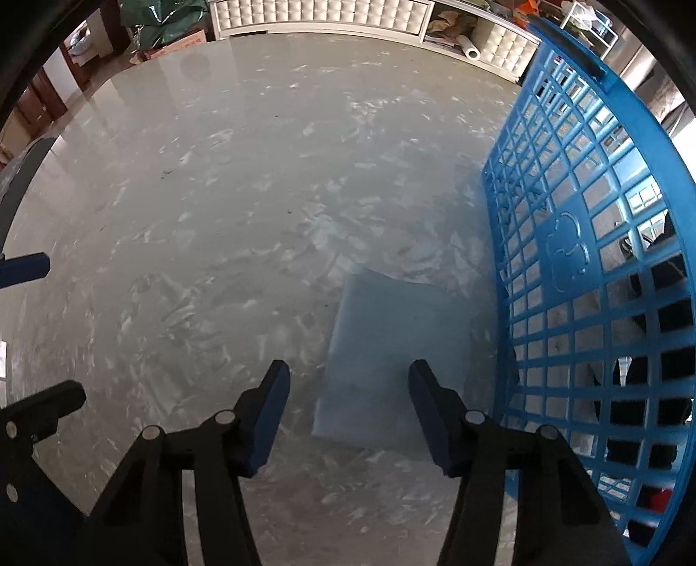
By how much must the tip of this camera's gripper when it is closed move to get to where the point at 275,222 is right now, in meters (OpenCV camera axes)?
(-0.041, -0.075, 0.004)

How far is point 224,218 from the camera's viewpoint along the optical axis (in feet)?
0.43

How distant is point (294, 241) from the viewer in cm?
13.2

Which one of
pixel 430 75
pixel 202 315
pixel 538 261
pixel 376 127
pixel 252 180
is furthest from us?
pixel 430 75

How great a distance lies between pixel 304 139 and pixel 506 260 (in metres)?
0.14

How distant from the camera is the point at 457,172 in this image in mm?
156

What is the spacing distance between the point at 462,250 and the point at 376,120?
0.367 feet

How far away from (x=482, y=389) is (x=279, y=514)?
12.0 centimetres

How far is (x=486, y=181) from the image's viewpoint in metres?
0.15

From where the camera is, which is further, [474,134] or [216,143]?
[474,134]

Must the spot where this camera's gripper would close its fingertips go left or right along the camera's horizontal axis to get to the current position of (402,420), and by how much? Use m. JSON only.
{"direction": "right", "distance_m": 0.022}

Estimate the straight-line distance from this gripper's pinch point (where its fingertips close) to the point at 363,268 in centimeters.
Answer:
5.0

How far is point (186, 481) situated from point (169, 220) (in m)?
0.15

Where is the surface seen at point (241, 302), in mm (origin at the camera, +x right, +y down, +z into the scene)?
(-52, 3, 121)

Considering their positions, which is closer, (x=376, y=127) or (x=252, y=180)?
(x=252, y=180)

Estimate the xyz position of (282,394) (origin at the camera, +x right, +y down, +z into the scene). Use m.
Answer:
(-0.027, 0.040, 0.100)

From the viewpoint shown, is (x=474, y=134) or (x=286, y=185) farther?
(x=474, y=134)

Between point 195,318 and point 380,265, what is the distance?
9.7cm

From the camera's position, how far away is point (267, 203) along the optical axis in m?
0.14

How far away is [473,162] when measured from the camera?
0.16 m

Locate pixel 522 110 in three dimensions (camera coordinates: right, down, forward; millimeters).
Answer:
(97, -105, 100)

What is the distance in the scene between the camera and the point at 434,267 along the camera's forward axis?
0.14 metres

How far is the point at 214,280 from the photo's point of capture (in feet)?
0.40

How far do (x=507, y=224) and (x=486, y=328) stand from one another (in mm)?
60

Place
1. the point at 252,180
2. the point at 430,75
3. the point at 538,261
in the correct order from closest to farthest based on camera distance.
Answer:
the point at 538,261
the point at 252,180
the point at 430,75

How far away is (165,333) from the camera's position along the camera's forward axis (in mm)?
113

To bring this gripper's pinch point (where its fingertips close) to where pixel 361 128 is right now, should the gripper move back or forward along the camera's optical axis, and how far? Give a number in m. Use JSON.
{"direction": "forward", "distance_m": 0.029}
